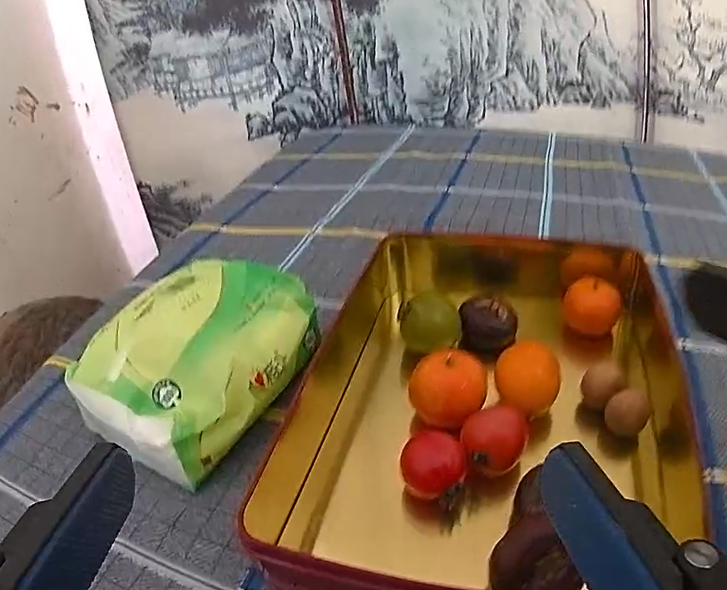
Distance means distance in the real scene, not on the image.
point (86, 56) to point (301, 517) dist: 0.997 meters
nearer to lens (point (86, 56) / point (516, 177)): Point (516, 177)
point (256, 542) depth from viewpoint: 0.164 meters
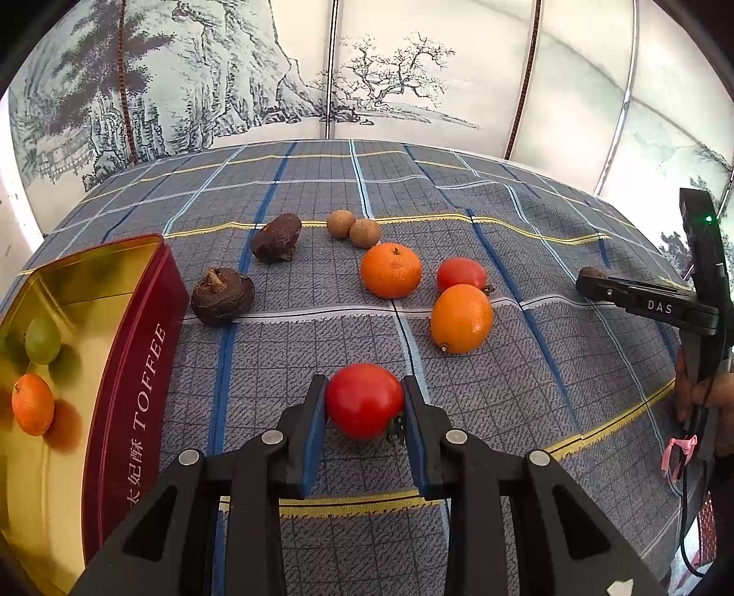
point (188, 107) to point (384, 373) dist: 0.703 meters
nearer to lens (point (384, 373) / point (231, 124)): Point (384, 373)
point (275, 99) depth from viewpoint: 0.477 meters
